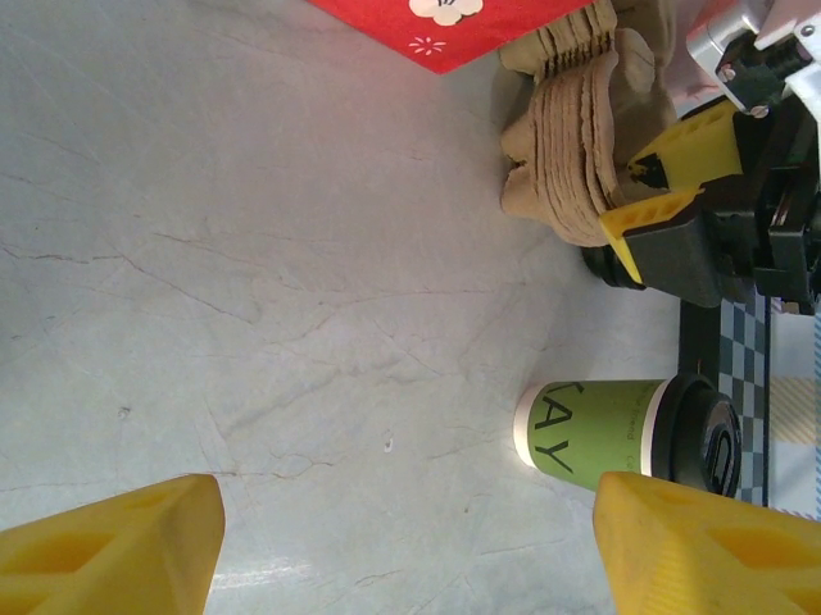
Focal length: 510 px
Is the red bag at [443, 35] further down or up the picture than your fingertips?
up
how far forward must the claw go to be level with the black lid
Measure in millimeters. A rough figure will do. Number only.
141
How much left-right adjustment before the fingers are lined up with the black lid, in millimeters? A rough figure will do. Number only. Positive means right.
156
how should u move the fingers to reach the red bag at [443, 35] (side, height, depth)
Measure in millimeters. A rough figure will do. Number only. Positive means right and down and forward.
[21, -87, 242]
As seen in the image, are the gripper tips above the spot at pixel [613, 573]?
yes
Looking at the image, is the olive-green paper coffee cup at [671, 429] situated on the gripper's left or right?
right
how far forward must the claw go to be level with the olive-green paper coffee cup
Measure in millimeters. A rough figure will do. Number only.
144
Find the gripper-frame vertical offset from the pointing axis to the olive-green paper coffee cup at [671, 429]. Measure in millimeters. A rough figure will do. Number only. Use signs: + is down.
104
